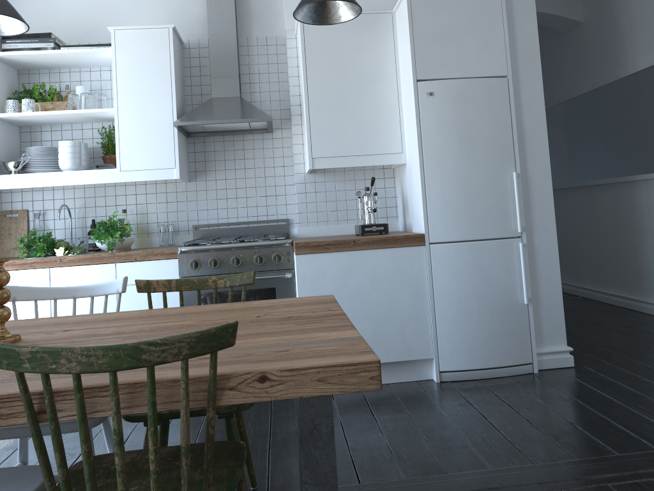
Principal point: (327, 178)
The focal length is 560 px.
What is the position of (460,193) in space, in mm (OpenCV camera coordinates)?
(806, 90, 3386)

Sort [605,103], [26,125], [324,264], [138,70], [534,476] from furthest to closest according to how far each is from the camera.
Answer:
[605,103]
[26,125]
[138,70]
[324,264]
[534,476]

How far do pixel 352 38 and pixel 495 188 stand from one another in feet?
4.43

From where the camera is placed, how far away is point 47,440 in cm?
280

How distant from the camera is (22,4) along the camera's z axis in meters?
4.09

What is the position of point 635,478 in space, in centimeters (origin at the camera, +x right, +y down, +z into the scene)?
(112, 109, 204)

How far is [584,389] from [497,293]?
671 millimetres

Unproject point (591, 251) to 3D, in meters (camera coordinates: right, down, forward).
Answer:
(2.67, 0.74, 5.68)

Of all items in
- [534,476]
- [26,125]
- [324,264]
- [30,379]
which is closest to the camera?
[30,379]

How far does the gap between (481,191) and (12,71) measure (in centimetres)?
331

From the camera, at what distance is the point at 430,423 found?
2.69m

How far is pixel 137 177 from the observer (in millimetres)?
3704

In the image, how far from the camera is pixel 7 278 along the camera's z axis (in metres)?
1.69

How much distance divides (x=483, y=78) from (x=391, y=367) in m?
1.84

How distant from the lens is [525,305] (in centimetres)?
339

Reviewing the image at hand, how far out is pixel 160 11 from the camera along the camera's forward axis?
418 cm

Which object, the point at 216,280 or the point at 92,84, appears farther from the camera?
the point at 92,84

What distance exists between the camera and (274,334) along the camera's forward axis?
1530mm

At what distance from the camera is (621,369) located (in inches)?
131

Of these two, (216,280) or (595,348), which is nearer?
(216,280)

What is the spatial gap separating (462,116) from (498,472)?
1.97 metres

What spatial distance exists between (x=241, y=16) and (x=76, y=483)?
3.49 m

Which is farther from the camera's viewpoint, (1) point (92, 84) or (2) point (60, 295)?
(1) point (92, 84)
